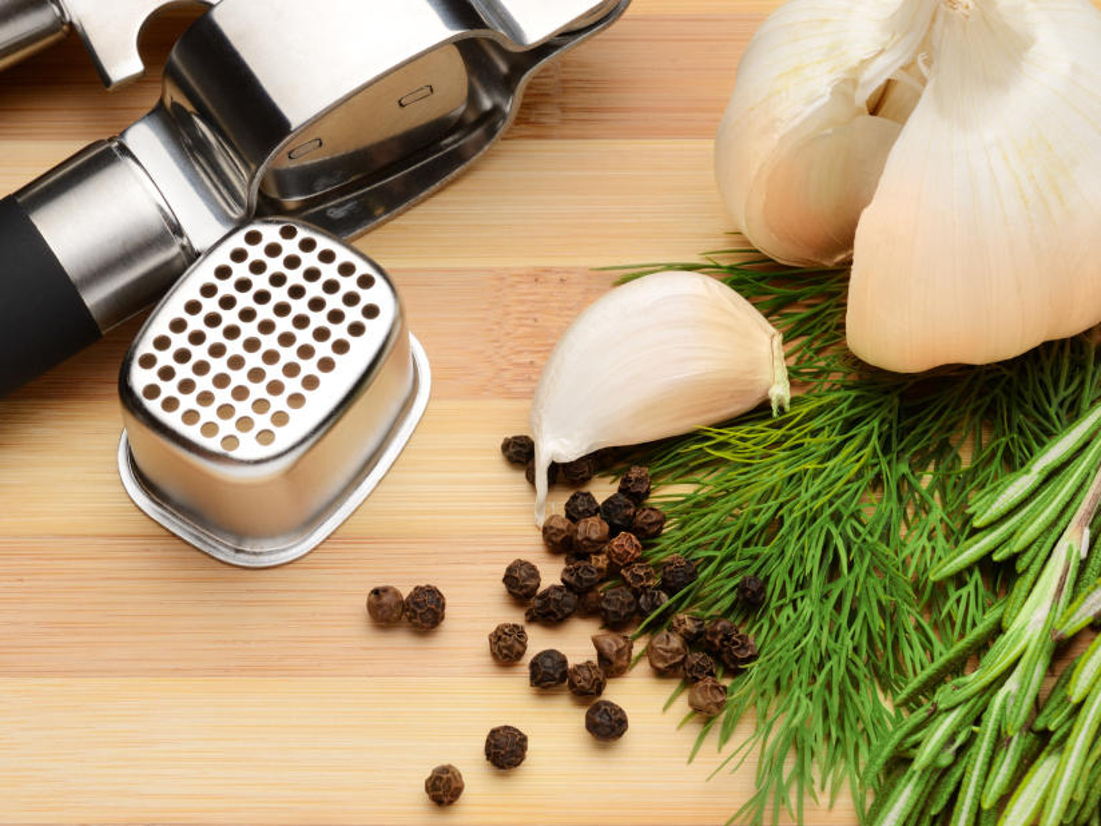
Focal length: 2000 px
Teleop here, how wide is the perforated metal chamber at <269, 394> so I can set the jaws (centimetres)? Around 3.3 centimetres across.
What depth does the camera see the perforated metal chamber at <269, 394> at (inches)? Estimated at 9.0 inches.
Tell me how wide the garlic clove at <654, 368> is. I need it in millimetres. 18 millimetres or so.
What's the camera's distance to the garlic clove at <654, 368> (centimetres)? 23.2 centimetres, roughly.
